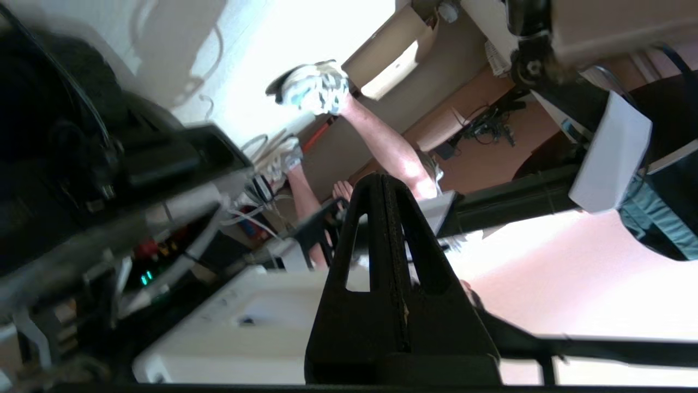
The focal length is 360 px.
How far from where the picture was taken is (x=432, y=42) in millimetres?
1154

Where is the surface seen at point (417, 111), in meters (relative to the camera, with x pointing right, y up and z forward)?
(0.272, 0.352, 1.389)

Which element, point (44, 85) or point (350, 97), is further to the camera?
point (350, 97)

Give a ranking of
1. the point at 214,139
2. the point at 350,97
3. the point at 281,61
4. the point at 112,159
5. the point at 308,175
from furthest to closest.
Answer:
the point at 308,175 > the point at 350,97 > the point at 281,61 > the point at 214,139 > the point at 112,159

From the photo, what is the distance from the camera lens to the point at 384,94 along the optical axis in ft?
4.49

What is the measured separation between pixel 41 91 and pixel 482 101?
1.31m

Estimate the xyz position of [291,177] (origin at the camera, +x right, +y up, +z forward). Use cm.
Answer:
(-24.1, 10.0, 148.3)

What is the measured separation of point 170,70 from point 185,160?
28.5 cm

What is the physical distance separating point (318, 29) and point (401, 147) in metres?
0.42

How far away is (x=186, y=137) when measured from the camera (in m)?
0.41

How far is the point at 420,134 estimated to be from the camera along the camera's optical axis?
1405mm

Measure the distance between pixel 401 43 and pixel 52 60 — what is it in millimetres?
913

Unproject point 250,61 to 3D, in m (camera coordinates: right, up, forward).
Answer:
(-0.204, 0.289, 0.730)

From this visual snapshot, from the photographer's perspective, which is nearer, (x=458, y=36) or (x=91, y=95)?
(x=91, y=95)

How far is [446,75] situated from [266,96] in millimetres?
725

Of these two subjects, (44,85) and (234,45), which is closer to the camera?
(44,85)

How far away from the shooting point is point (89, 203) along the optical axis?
0.31 meters

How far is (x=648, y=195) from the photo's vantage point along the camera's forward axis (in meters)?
0.77

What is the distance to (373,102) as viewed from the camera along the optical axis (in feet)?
4.53

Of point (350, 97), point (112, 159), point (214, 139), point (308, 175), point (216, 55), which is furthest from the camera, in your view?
point (308, 175)

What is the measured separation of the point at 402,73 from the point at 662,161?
78.8 centimetres

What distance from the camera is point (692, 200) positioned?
748 millimetres

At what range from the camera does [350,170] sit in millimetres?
1596
